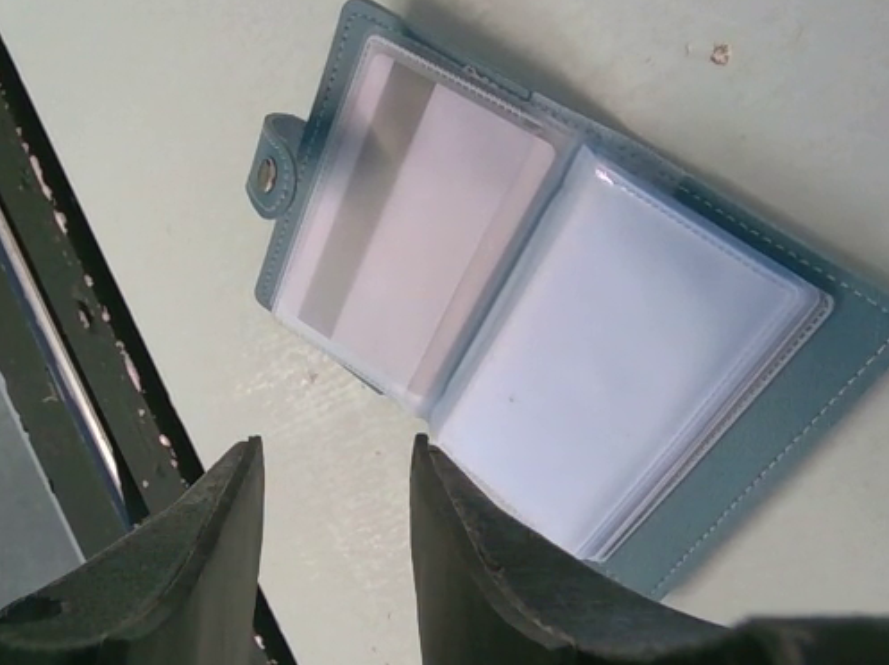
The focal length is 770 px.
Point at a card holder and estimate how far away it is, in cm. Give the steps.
Location: (628, 347)
Edges: (261, 138), (793, 462)
Size in the image = √((793 − 261)² + (462 − 138)²) = 623 px
Real size ≈ 15.9 cm
Distance = focal length × real size ÷ size in the image = 770 × 15.9 ÷ 623 = 19.7 cm
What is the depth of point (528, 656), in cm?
5.7
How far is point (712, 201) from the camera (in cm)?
17.5
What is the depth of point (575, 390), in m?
0.200
